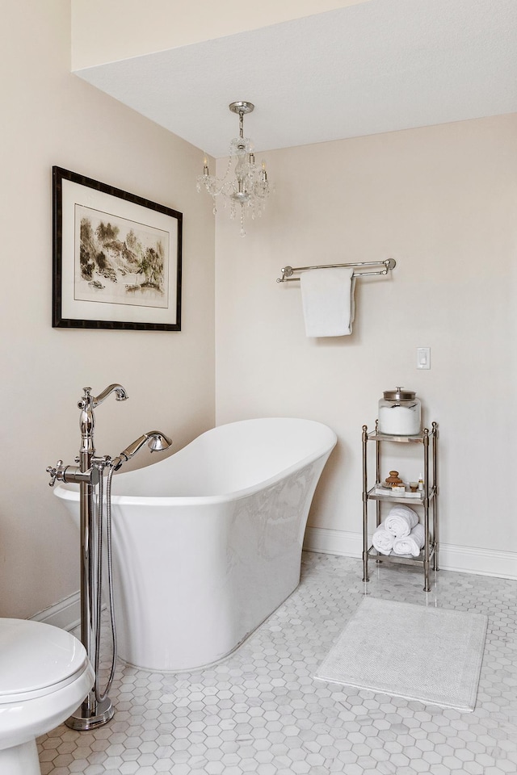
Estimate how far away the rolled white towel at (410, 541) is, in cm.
293.4
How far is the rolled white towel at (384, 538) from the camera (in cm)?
297.7
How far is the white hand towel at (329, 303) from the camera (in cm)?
320.3
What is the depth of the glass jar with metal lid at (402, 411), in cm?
298.4
